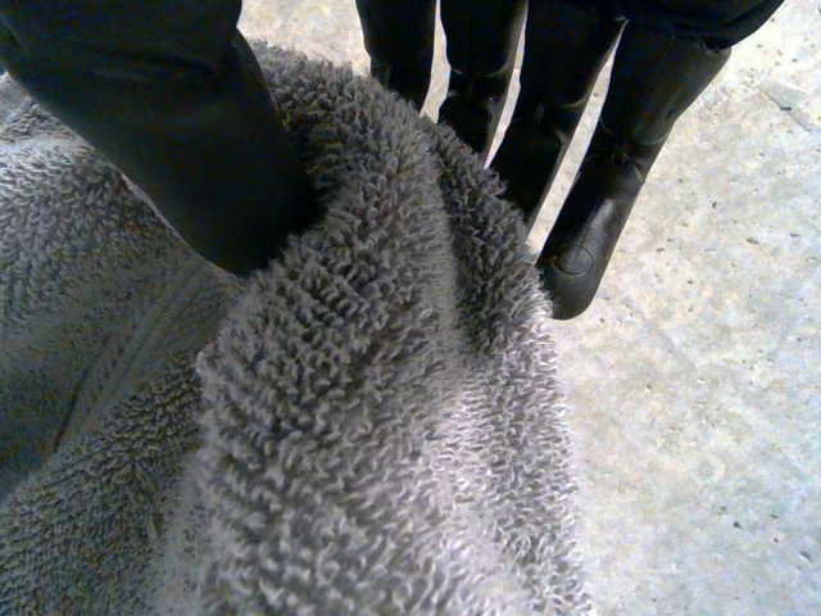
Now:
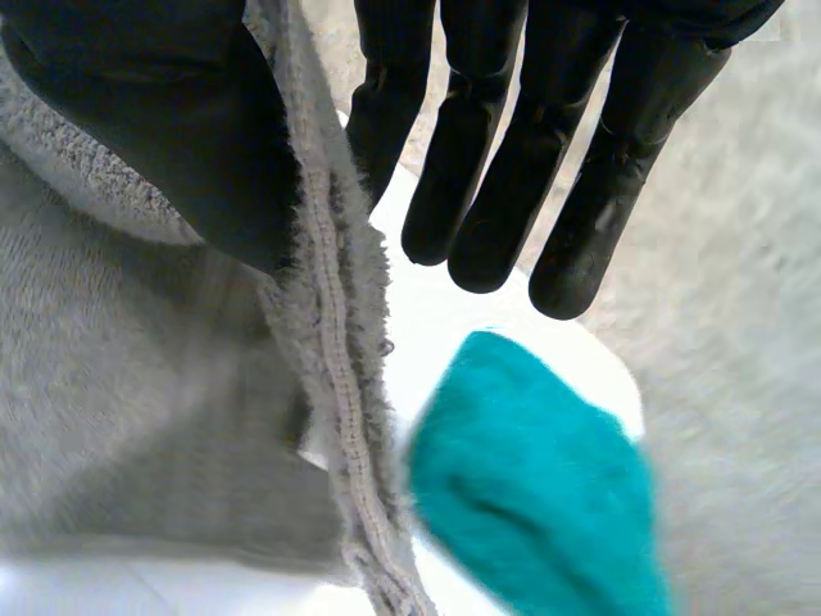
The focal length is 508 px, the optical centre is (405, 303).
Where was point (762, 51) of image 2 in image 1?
[710, 345]
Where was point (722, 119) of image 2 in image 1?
[681, 392]
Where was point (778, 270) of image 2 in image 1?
[734, 530]
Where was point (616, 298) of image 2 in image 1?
[587, 534]
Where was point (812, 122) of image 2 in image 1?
[753, 407]
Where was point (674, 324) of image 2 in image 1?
[641, 567]
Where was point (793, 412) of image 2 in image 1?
out of view
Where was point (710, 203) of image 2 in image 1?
[672, 460]
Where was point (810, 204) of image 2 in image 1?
[757, 476]
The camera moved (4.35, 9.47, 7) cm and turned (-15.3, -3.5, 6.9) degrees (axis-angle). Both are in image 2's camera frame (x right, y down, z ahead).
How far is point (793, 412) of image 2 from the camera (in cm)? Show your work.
In image 1: out of view, so can't triangulate
Depth ~ 60.0 cm
